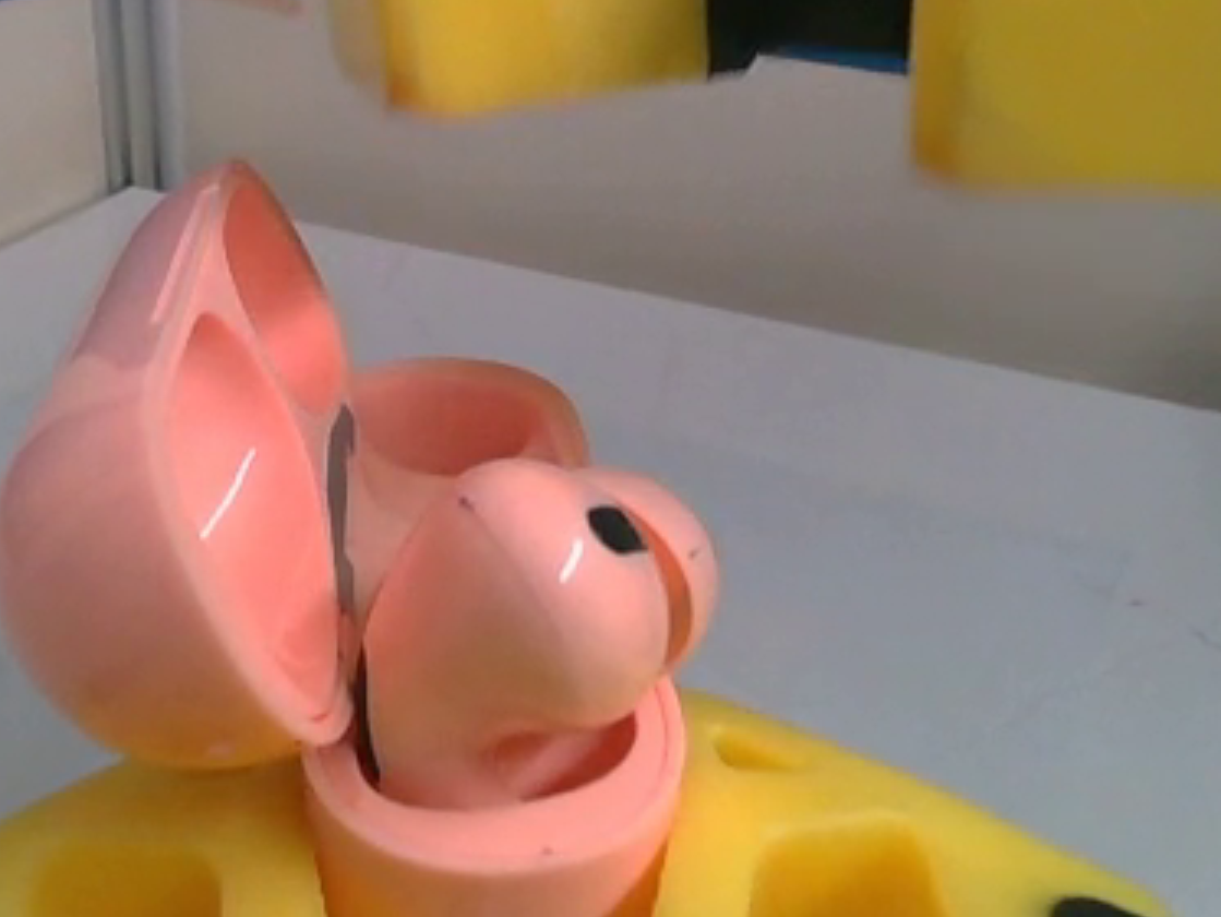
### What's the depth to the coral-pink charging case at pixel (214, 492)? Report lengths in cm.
7.6cm

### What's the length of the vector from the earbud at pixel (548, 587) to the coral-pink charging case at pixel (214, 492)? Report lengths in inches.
0.8in

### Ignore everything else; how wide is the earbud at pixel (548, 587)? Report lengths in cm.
2.1cm

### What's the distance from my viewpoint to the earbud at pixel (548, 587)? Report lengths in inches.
2.8in

